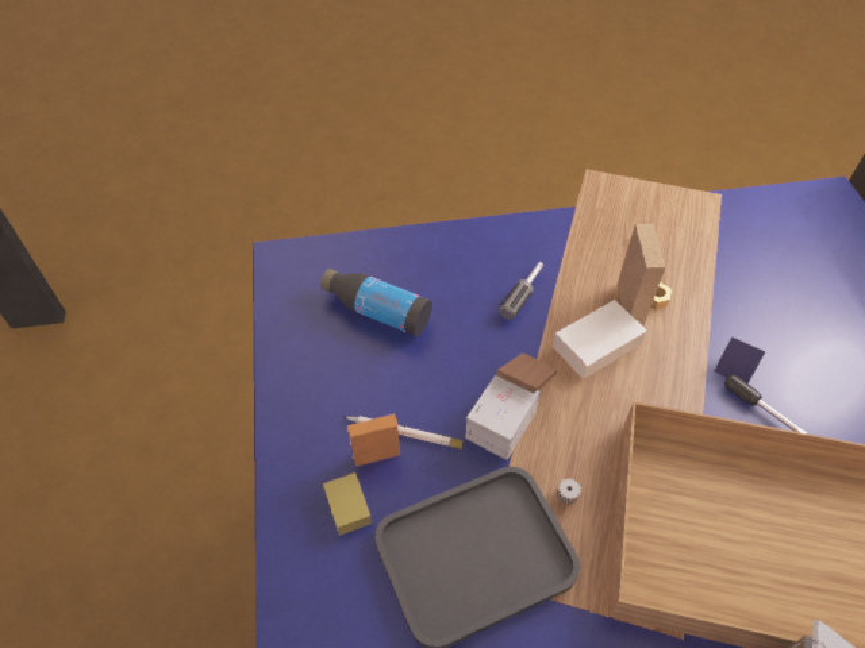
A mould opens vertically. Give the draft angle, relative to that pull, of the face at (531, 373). 53 degrees
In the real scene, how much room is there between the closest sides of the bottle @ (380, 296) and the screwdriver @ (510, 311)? 9.0cm
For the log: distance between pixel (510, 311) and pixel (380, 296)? 17.3cm
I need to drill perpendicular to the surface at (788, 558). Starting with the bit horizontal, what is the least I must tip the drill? 90 degrees
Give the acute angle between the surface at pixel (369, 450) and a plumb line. 0 degrees
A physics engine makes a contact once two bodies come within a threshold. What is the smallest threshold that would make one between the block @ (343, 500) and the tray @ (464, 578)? 1.2cm
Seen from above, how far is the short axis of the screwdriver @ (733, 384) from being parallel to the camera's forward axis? 48 degrees
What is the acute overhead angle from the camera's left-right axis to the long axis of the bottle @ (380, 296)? 27 degrees
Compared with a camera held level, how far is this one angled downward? 52 degrees
